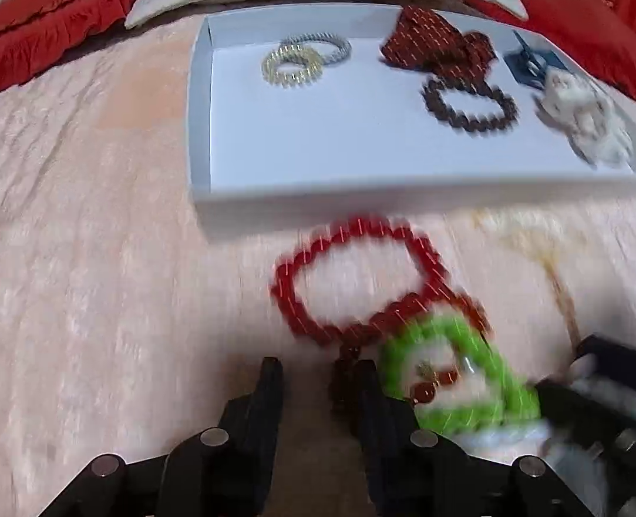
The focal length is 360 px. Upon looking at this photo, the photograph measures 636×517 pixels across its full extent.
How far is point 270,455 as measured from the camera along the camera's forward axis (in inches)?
3.00

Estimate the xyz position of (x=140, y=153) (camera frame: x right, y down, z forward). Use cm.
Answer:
(-10.1, -6.2, 18.4)

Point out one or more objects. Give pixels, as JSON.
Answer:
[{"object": "bright green bead bracelet", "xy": [455, 372]}, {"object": "red bead bracelet", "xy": [356, 278]}]

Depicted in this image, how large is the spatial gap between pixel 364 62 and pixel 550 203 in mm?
166

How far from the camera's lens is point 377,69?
240 mm

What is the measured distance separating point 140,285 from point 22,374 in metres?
0.072

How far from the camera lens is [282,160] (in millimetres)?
181

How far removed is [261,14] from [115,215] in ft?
0.662

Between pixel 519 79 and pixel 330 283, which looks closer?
pixel 330 283

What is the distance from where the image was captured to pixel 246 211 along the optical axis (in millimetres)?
138

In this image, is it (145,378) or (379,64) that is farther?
(379,64)

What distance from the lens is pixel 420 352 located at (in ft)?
0.429

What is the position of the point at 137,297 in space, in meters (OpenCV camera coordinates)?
(-0.075, 0.015, 0.137)

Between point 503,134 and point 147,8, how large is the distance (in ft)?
1.144

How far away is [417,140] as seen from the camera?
0.642 feet

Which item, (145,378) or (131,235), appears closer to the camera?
(145,378)

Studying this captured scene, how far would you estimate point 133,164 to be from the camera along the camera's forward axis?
7.06 inches

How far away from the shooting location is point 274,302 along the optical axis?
0.139m
